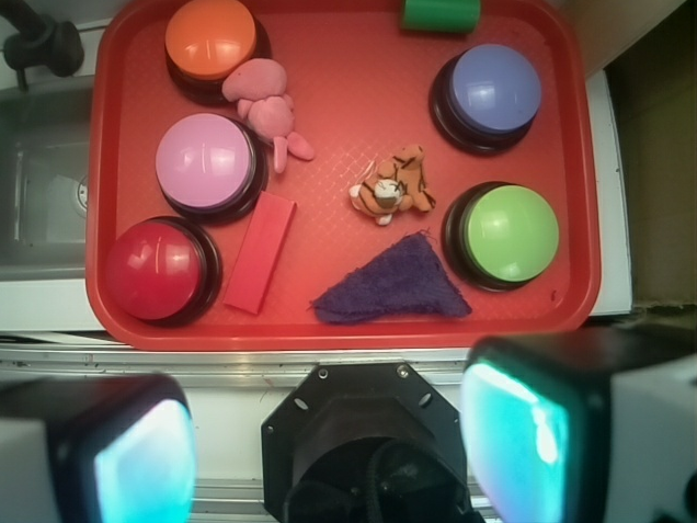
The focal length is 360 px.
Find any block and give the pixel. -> 261,253
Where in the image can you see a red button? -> 157,268
